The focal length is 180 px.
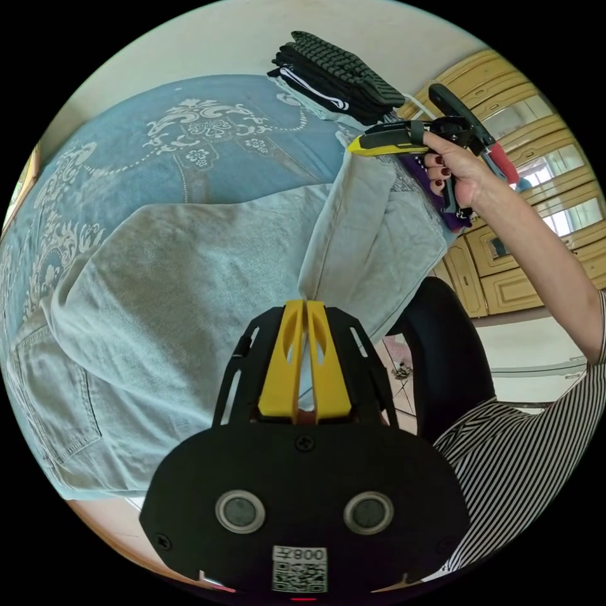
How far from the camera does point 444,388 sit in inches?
13.45

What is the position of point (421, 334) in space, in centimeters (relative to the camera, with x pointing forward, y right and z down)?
(42.7, 32.9, 8.4)

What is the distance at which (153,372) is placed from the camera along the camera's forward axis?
0.419 feet

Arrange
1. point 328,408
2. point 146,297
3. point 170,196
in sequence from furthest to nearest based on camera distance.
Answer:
point 170,196 > point 146,297 > point 328,408

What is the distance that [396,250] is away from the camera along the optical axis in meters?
0.33

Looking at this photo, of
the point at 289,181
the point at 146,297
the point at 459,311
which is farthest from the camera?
the point at 459,311

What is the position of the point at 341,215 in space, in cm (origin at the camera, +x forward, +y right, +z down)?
(27.5, 6.3, -14.6)

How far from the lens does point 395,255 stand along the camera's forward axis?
0.33m

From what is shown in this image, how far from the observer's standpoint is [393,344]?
3.386 ft

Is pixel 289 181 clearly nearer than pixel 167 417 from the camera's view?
No

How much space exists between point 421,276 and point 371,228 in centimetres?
17.4

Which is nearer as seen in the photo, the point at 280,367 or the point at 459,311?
the point at 280,367

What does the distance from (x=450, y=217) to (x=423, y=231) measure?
0.797 feet

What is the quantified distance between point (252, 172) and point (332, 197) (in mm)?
145

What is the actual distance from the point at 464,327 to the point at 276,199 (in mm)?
531

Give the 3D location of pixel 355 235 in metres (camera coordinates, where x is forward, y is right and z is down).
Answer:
(0.282, 0.088, -0.114)

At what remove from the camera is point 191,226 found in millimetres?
173

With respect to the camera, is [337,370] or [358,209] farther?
[358,209]

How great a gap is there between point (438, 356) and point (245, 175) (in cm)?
59.6

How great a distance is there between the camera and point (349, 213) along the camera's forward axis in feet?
0.94

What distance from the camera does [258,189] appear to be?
0.836ft

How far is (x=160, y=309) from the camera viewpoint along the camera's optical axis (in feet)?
0.45

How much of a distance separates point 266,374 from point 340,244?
0.24m
